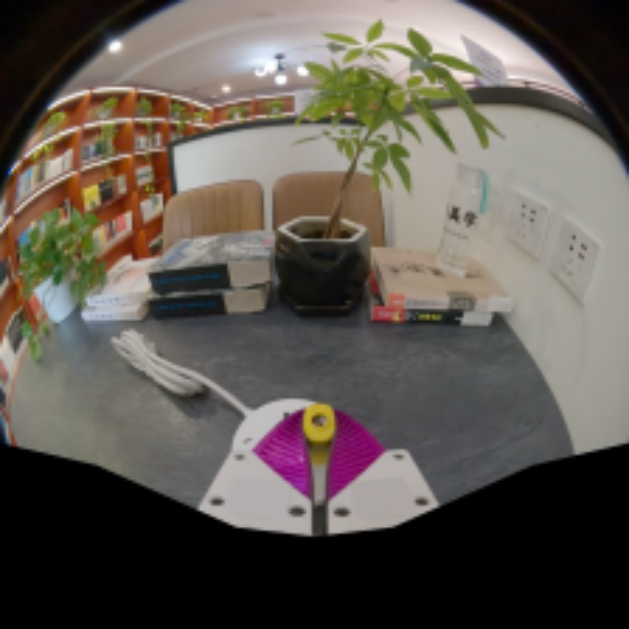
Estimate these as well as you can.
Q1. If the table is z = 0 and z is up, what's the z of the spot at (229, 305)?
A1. It's 0.017 metres up.

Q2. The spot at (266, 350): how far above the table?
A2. Its height is 0.000 metres.

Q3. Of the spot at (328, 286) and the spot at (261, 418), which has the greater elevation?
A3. It's the spot at (328, 286).

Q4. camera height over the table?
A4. The camera is at 0.223 metres.

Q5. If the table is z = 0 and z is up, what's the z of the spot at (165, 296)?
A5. It's 0.043 metres up.

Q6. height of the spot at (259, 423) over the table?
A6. It's 0.031 metres up.

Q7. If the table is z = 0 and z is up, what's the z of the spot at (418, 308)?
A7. Its height is 0.031 metres.

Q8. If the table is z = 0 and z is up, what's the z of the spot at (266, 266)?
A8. It's 0.075 metres up.

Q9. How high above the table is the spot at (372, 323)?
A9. Its height is 0.000 metres.

